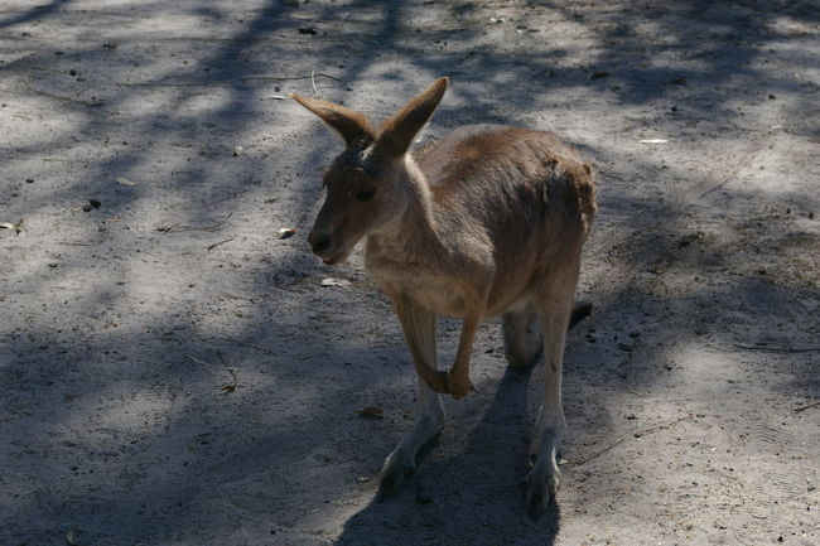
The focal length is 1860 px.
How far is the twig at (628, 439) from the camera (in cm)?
276.7
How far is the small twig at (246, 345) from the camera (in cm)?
304.9
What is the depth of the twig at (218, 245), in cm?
341.2
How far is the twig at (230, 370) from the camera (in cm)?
296.6
